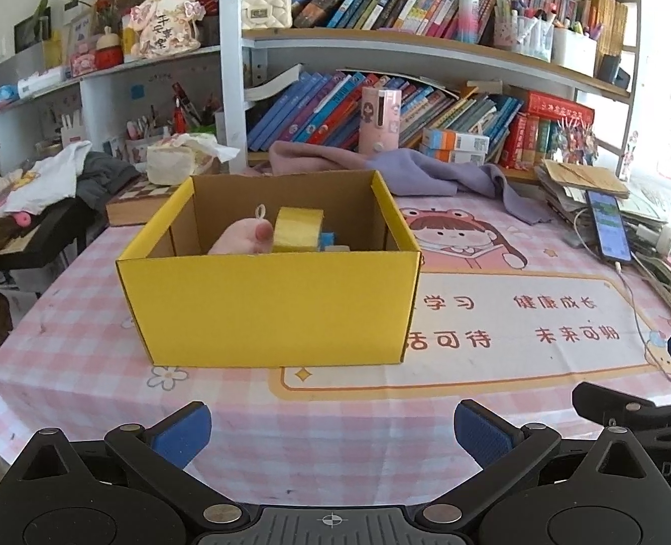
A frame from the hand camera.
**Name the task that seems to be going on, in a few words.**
Moving items into or out of a box

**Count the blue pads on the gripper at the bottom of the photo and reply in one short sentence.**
There are two blue pads on the gripper.

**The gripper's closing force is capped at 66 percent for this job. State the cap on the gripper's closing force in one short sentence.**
The closing force is capped at 66 percent.

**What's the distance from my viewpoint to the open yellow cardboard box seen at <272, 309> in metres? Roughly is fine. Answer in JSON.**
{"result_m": 0.29}

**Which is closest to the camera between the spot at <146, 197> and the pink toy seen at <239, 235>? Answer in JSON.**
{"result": "pink toy seen at <239, 235>"}

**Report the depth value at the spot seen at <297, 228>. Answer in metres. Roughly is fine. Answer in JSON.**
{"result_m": 0.35}

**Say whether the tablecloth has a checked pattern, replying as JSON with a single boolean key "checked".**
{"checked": true}

